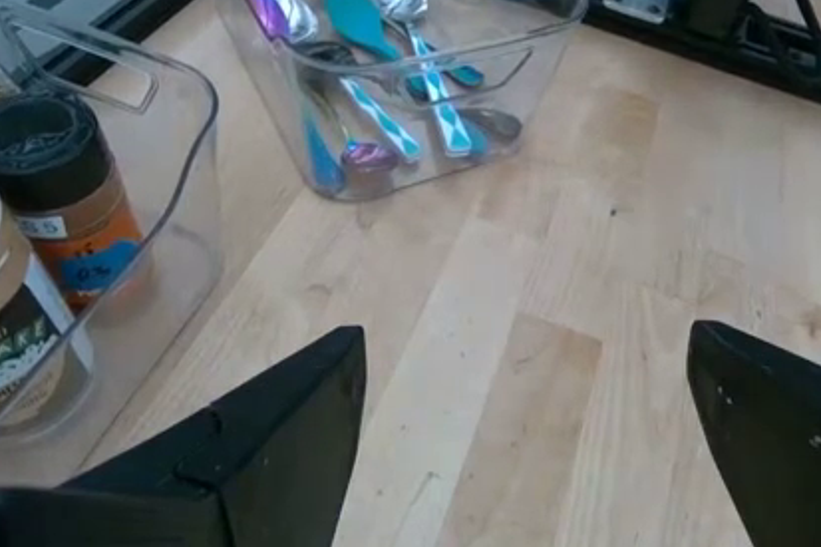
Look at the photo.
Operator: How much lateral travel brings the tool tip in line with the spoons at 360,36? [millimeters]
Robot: Left by 84 mm
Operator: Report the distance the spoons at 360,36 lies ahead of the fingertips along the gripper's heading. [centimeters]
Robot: Roughly 37.1 cm
